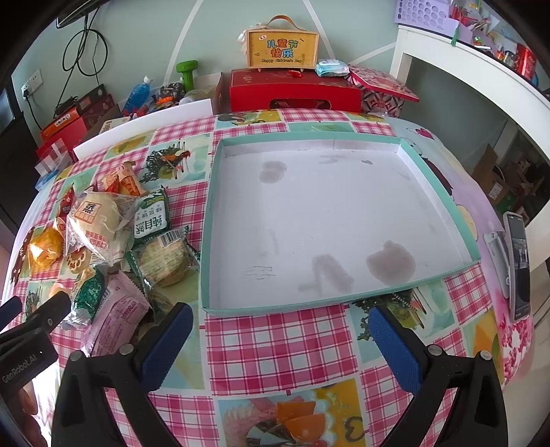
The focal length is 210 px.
[INFO] nearer the camera, the spot at pixel column 412, row 248 or the spot at pixel column 220, row 172: the spot at pixel column 412, row 248
[INFO] range to the spot at pixel column 123, row 135: 34 cm
[INFO] true distance the spot at pixel column 123, row 135 to the spot at pixel column 219, row 273: 44 cm
[INFO] larger camera distance the spot at pixel column 250, row 202 or the spot at pixel column 219, row 273: the spot at pixel column 250, row 202
[INFO] point-to-point distance the spot at pixel column 220, row 172–the spot at pixel column 250, row 202: 7 cm
[INFO] the spot at pixel column 309, row 227 z-depth: 22 cm
[INFO] camera-to-spot at pixel column 417, row 293 distance: 18 cm
[INFO] straight-line distance the spot at pixel column 412, row 248 to the spot at pixel column 309, row 227: 12 cm
